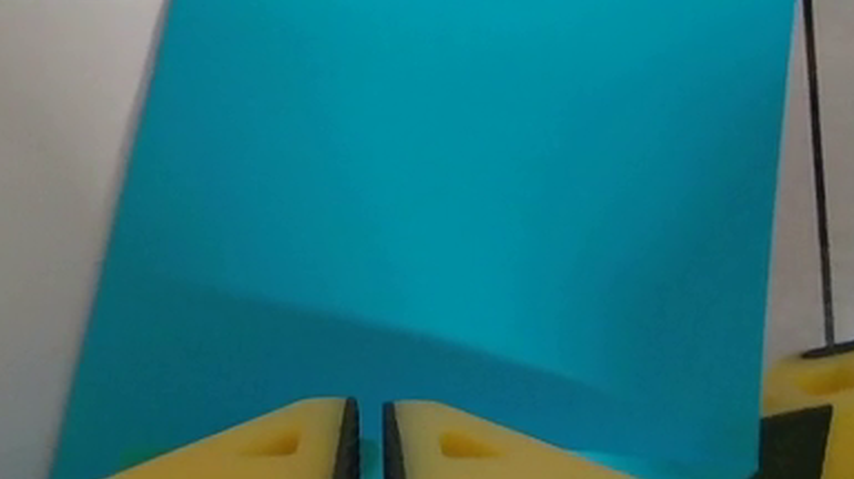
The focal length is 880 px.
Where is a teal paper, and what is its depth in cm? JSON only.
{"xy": [455, 154], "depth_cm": 12.9}
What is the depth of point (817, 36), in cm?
20.1
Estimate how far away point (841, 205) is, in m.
0.205
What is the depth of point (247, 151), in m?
0.120
